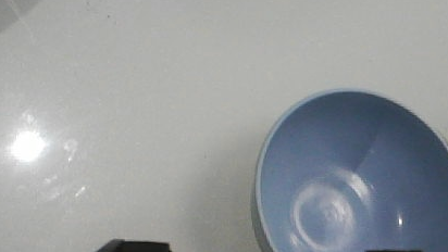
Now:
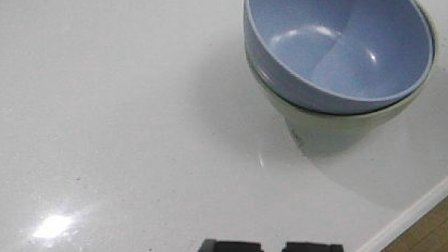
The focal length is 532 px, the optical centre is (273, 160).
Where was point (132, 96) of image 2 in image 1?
[118, 229]
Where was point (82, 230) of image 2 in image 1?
out of view
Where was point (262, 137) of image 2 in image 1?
out of view
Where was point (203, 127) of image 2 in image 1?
out of view
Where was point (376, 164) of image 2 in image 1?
out of view
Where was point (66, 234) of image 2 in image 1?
out of view
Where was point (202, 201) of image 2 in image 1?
out of view
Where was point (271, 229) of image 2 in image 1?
out of view
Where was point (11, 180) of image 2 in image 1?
out of view
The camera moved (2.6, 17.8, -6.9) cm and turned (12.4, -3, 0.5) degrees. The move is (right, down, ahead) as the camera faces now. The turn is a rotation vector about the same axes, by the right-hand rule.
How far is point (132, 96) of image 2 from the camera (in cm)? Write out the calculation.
In image 1: (118, 229)
Lens distortion: small
Corrected for the turn = (118, 229) rotated by (-12.4, 3, -0.5) degrees = (142, 351)
Shift in y = 351 − 96 = 255 px
Pixels from centre = 351 − 160 = 191 px
Depth = (focal length × move down − pixels from centre × move ahead) ÷ shift = (532 × 17.8 − 191 × (-6.9)) ÷ 255 = (9469.6 − (-1317.9)) ÷ 255 = 10787.5 ÷ 255 = 42.3 cm
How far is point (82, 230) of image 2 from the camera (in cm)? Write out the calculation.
In image 1: out of view, so can't triangulate
Depth ≈ 36.9 cm
